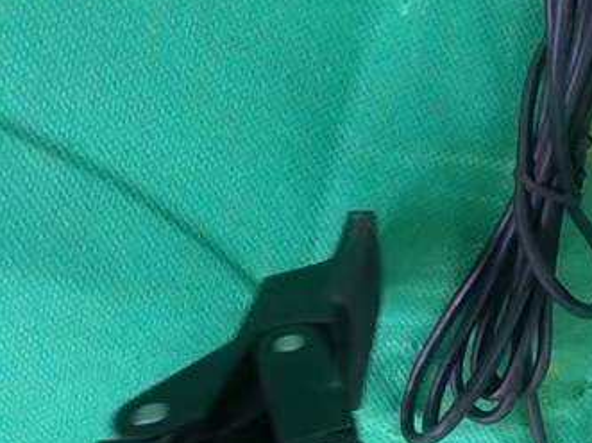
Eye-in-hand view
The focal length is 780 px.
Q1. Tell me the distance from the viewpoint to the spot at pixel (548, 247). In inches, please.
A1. 6.2 inches

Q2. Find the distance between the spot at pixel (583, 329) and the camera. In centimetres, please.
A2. 17.6 centimetres

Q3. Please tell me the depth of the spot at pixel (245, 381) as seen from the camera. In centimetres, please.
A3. 11.8 centimetres

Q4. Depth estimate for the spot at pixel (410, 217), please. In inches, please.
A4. 6.7 inches

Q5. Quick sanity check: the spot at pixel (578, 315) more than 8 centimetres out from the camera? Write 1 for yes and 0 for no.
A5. 1

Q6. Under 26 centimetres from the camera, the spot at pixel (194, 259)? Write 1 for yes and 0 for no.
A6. 1

